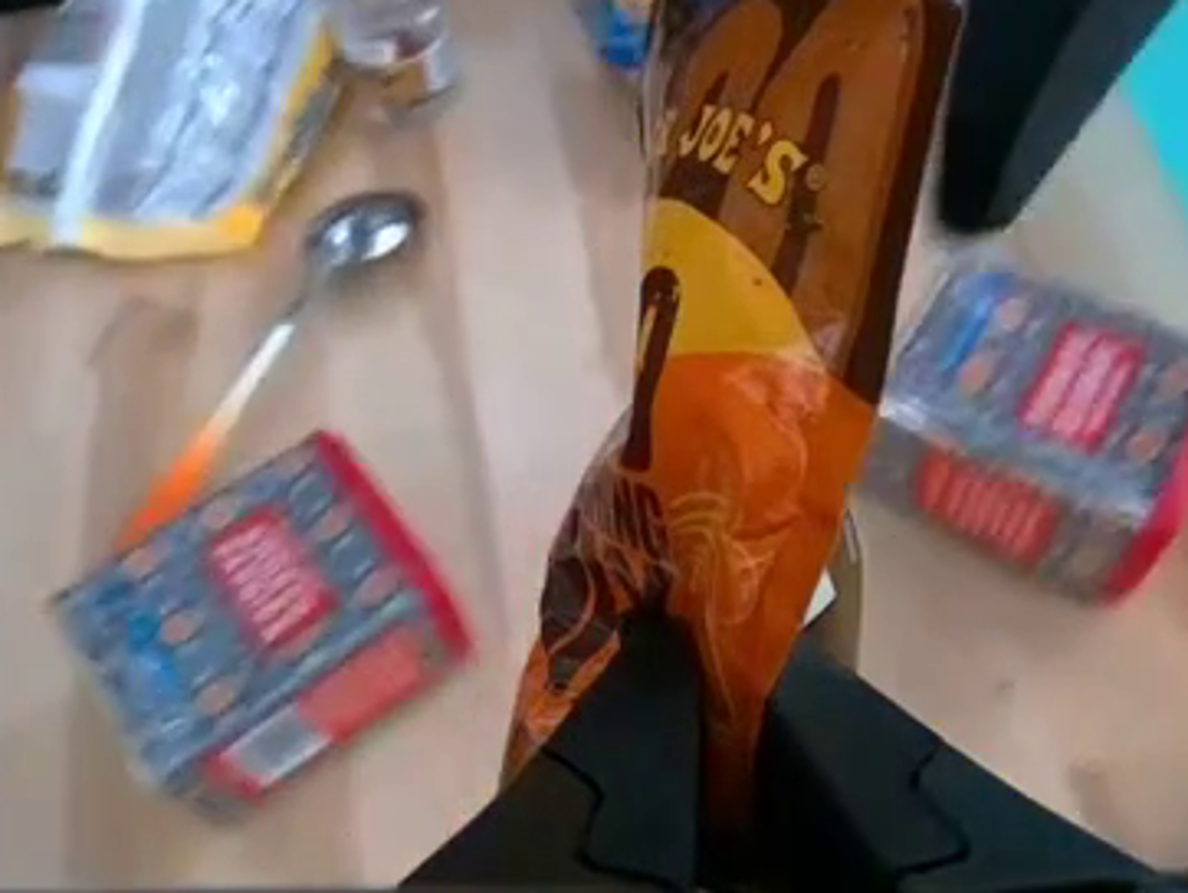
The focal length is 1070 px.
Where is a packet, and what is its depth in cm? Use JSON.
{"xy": [155, 129], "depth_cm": 37.1}
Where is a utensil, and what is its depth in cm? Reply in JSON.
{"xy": [359, 231], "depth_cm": 36.5}
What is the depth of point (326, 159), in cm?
40.1
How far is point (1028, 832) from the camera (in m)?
0.065
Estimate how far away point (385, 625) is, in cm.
25.4
